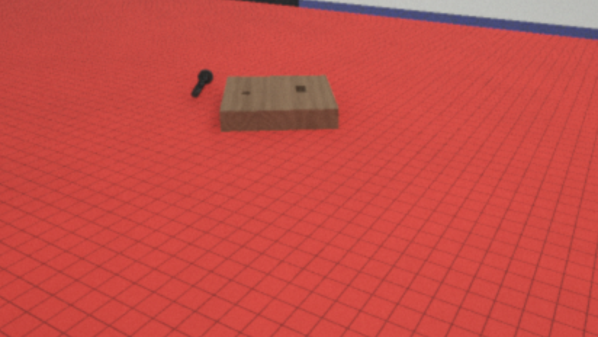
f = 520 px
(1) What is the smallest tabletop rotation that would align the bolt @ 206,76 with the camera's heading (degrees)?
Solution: 1°.
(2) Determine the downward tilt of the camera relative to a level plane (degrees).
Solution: 26°.
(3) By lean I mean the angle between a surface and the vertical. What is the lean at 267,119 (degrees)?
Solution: 0°.
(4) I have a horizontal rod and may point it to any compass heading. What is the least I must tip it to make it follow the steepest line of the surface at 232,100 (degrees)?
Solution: 0°.
